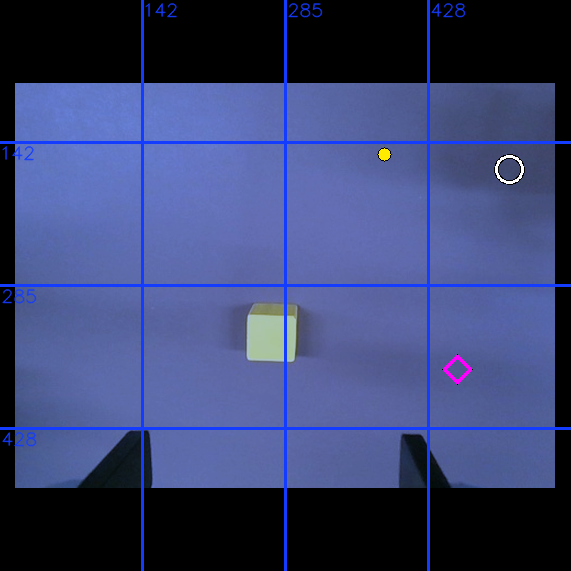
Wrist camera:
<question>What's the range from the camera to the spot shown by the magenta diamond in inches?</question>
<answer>18.9 in</answer>
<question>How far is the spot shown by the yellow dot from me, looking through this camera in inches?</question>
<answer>17.1 in</answer>
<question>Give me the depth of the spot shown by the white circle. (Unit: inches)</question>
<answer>16.9 in</answer>
